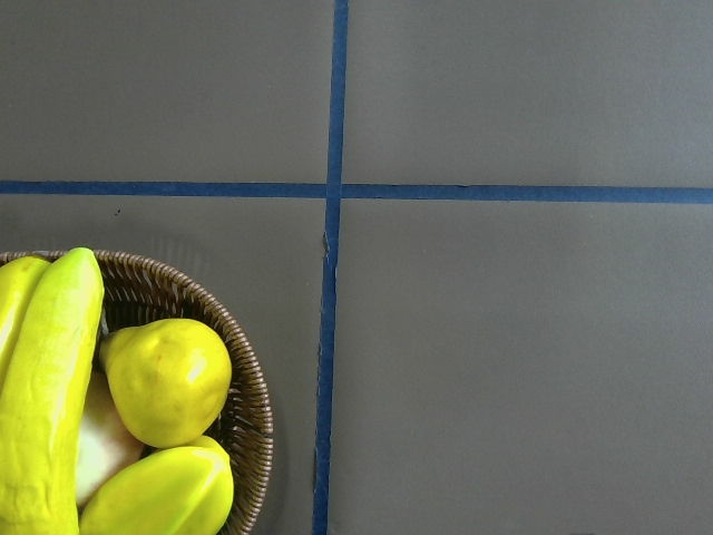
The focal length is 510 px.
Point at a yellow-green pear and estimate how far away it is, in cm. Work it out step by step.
Position in the image: (168, 380)
Opposite edges: (156, 321), (186, 443)
Apparent span = √((186 - 156)² + (443 - 321)²) = 126 px
Physical span ≈ 7.3 cm
Depth = focal length · physical span / apparent span = 510 · 7.3 / 126 = 29.5 cm
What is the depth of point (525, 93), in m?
0.345
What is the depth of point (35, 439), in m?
0.257
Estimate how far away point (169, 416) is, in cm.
28.3
